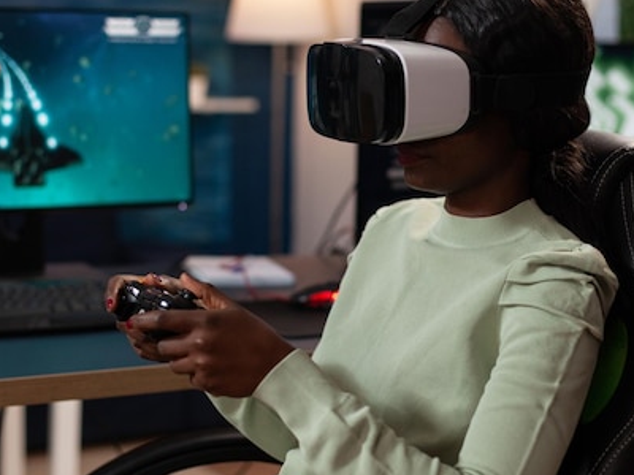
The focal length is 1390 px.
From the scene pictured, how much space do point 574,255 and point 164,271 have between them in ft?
4.18

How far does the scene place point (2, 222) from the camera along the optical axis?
2.34 metres

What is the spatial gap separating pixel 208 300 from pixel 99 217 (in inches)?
93.4

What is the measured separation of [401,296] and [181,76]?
1.15m

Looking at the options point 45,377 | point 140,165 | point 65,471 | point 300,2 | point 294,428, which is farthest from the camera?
point 300,2

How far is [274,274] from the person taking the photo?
2.34 metres

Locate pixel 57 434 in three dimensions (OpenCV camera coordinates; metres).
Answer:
(-0.57, 0.44, 3.07)

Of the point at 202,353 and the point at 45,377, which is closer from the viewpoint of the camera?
the point at 202,353

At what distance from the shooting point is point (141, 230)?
439 centimetres

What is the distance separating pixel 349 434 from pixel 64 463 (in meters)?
2.03

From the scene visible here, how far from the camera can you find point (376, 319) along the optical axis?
1.42m

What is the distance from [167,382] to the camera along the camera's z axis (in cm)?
184

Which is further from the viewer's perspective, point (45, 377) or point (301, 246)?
point (301, 246)

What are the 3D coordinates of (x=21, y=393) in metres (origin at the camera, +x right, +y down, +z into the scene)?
(-0.37, 0.20, 1.75)

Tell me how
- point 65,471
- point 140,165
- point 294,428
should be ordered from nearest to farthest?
point 294,428, point 140,165, point 65,471

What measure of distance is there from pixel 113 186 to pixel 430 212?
1.04m

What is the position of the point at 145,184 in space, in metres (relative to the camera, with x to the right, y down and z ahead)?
(-0.30, -0.09, 2.44)

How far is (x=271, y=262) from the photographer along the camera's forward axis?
2.48 m

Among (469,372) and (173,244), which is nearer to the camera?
(469,372)

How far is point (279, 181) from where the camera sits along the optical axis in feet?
15.2

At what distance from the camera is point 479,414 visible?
3.90 ft

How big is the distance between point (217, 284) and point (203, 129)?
2.30 metres

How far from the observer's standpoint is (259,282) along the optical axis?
233cm
